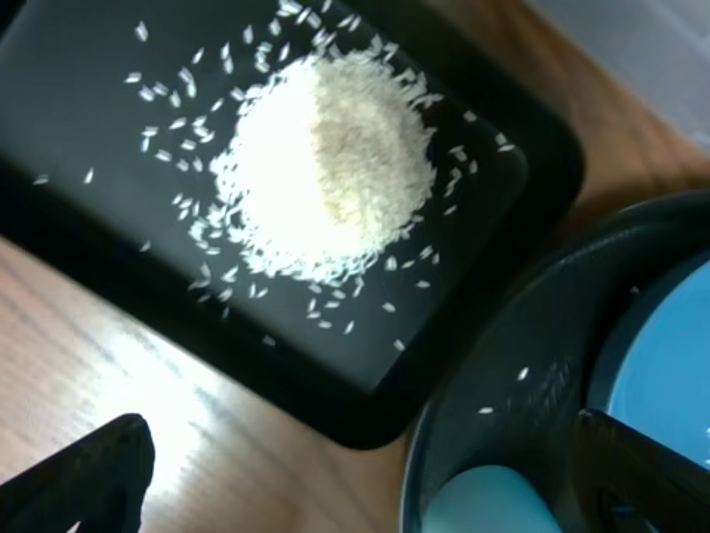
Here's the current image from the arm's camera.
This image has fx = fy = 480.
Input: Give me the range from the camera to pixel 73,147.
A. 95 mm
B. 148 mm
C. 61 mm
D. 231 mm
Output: D.
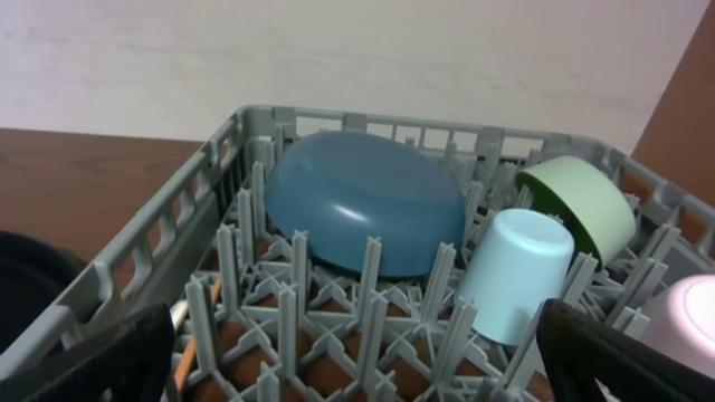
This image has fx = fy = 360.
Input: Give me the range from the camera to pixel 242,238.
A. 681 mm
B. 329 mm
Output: B.
